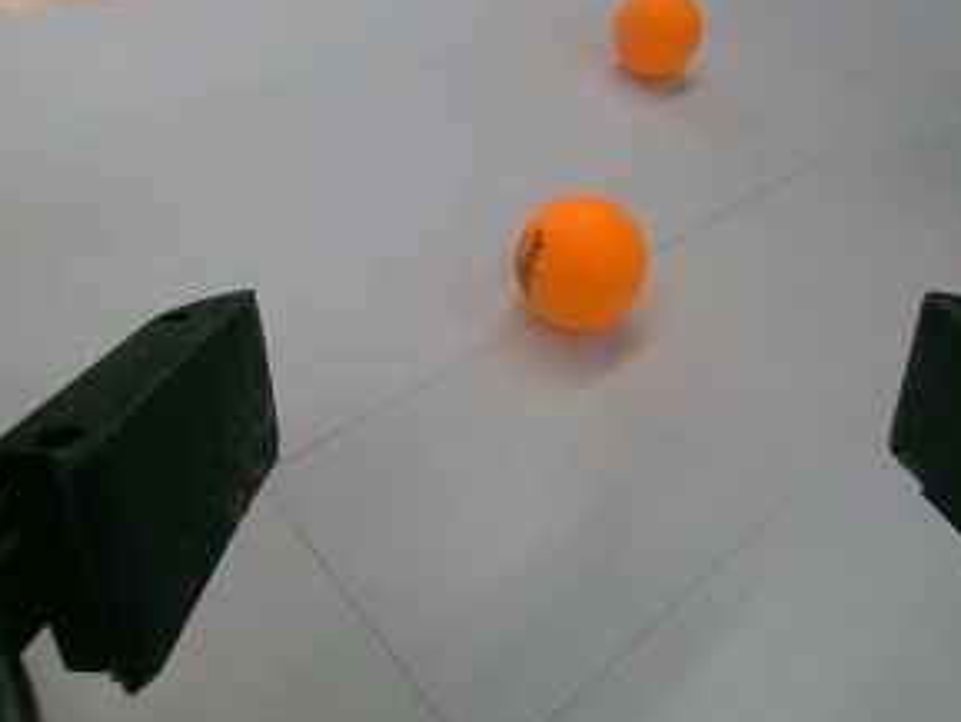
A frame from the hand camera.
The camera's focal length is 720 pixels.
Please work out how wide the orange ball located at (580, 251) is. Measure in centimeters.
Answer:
The orange ball located at (580, 251): about 3.8 cm.
